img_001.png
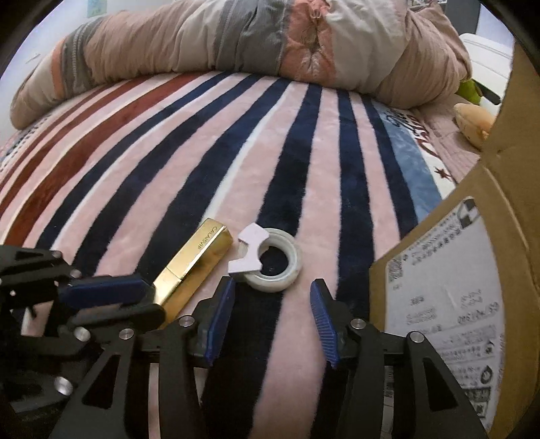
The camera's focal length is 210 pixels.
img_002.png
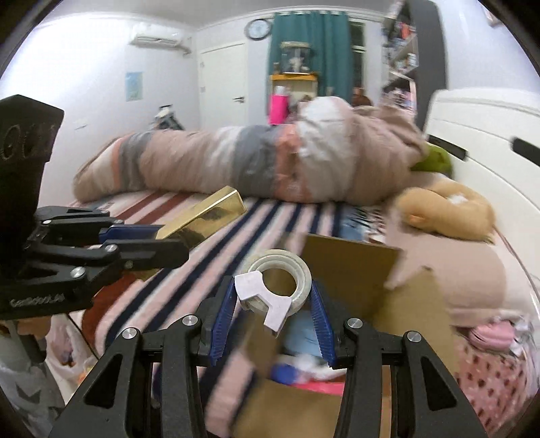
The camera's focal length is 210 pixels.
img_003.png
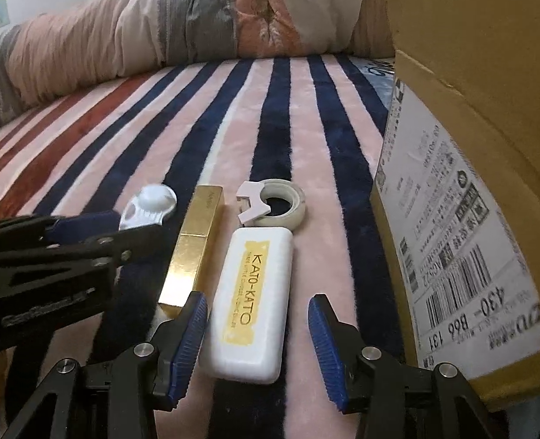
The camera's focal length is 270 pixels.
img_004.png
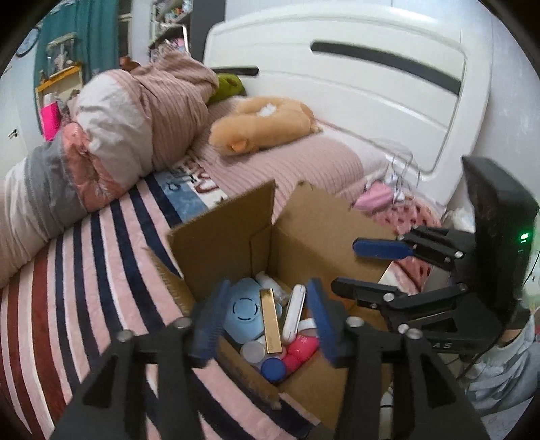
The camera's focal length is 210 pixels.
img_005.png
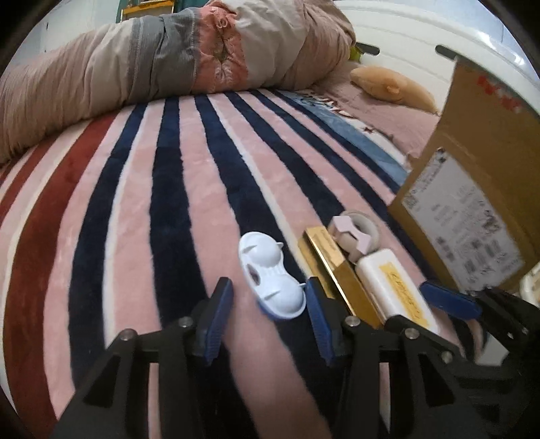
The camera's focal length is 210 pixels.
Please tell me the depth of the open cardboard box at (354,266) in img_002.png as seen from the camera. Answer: Maybe 24.5 centimeters.
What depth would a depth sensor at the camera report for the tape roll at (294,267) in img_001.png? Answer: 12.8 centimeters, roughly.
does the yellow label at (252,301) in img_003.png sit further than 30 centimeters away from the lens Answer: no
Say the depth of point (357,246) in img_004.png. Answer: I'd say 19.0 centimeters.
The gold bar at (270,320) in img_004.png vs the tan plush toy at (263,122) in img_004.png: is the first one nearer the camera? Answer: yes
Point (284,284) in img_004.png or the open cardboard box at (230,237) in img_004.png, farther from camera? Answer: I think point (284,284) in img_004.png.
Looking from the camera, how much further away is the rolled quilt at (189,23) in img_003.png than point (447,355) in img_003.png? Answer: By about 33.1 centimeters.
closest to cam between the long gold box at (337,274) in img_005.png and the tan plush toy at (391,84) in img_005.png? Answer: The long gold box is closer.
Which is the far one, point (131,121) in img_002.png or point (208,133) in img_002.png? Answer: It would be point (131,121) in img_002.png.
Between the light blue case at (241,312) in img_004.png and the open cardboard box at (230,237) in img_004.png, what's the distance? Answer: Roughly 10.9 centimeters.
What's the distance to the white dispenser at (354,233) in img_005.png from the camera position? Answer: 15.2 centimeters.
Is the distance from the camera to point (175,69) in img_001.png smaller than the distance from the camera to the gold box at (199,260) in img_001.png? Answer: no
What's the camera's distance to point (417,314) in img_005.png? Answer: Maybe 10.4 centimeters.
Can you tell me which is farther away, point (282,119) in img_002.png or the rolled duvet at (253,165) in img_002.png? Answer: Farther: point (282,119) in img_002.png
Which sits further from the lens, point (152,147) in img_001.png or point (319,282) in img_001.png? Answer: Point (152,147) in img_001.png is the more distant one.
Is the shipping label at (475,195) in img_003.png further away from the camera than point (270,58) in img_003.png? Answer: no
